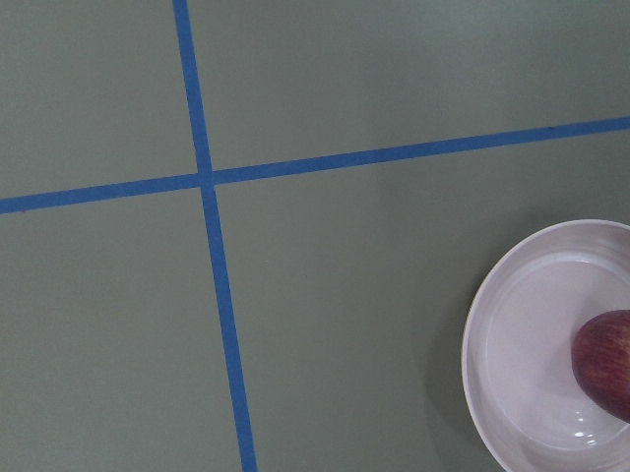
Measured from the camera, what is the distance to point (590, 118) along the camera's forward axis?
14.32 inches

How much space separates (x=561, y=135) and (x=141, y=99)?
0.32 meters

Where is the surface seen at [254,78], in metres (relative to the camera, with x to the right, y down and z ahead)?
(-0.044, -0.118, 0.336)

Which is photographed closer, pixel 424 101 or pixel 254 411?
pixel 254 411

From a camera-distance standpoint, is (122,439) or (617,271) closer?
(122,439)

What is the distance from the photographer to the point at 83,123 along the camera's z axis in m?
0.32

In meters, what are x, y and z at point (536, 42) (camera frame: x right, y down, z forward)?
(0.177, -0.156, 0.363)

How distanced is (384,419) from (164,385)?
15.7cm

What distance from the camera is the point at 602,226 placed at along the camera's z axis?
0.33 metres

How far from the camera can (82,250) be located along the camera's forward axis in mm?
315

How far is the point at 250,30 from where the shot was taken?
1.108ft

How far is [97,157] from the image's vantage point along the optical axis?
32.0 cm

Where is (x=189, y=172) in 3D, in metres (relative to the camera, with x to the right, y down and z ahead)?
(-0.090, -0.047, 0.326)

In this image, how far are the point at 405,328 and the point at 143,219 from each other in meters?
0.20

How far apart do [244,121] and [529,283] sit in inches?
9.53

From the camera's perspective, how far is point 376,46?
0.35m

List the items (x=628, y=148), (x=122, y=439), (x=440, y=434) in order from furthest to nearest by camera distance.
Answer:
(x=628, y=148), (x=440, y=434), (x=122, y=439)

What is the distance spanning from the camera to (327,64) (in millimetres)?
343

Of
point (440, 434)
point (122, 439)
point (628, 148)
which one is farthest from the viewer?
point (628, 148)

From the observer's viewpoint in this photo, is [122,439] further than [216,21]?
No

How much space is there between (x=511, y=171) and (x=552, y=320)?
116 millimetres

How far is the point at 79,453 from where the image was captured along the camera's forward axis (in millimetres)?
306

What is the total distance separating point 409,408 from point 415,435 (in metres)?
0.02
